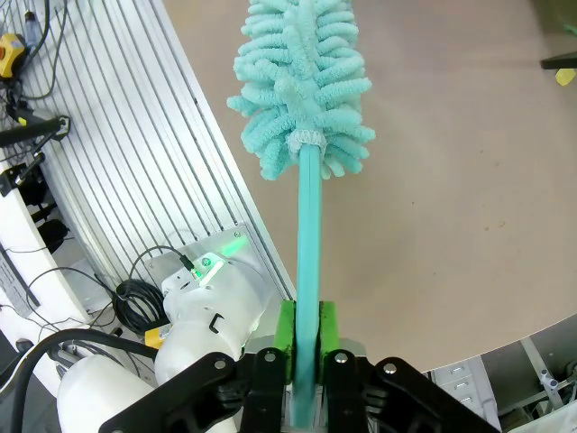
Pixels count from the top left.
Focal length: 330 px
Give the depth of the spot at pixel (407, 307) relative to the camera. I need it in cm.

40.5 cm

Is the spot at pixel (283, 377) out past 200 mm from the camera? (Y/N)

N

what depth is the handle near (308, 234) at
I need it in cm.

14.3 cm

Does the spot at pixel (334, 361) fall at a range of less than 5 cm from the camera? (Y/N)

N

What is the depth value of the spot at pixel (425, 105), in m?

0.305 m

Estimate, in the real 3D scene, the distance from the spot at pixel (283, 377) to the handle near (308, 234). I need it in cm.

6.3 cm

